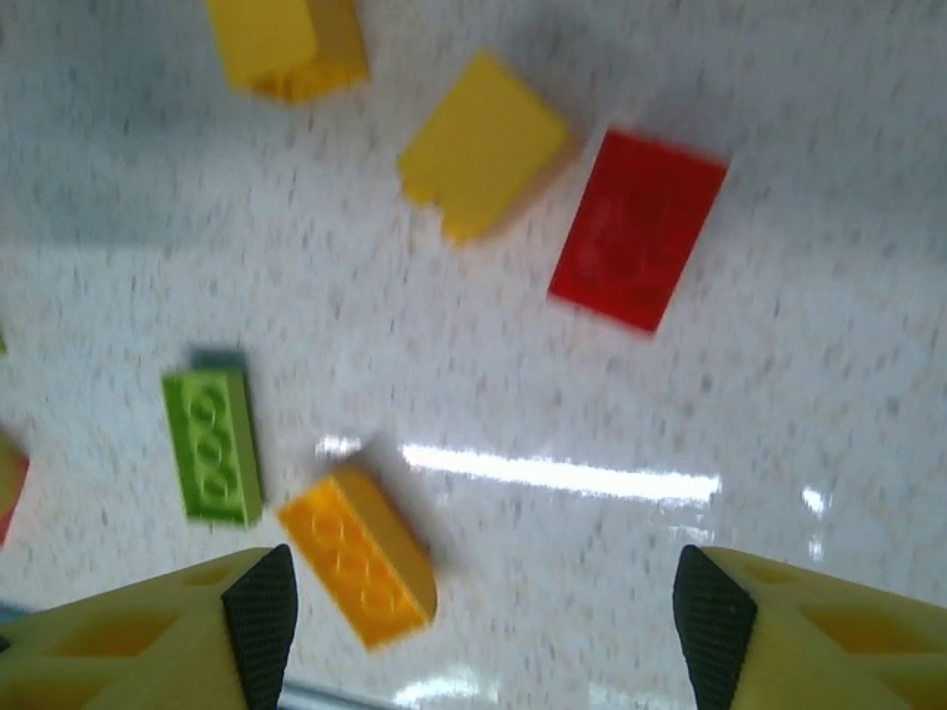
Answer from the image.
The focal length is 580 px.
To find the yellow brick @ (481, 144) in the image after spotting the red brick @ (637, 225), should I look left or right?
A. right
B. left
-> B. left
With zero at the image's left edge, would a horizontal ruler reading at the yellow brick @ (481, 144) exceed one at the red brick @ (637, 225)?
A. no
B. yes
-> A. no
